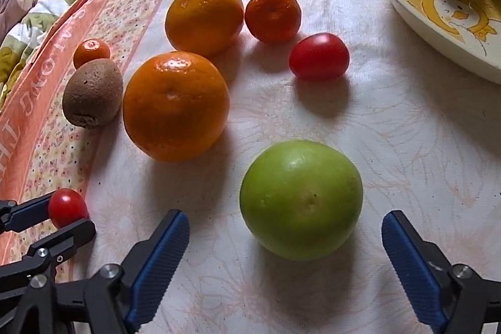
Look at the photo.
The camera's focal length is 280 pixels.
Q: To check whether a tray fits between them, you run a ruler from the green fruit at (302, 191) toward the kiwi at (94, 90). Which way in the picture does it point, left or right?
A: left
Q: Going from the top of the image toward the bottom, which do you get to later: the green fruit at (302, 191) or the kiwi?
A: the green fruit
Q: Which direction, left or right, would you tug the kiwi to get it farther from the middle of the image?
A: left
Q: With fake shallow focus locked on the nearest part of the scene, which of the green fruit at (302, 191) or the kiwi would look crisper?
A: the green fruit
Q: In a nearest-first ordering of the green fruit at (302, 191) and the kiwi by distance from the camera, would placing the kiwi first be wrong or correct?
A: wrong
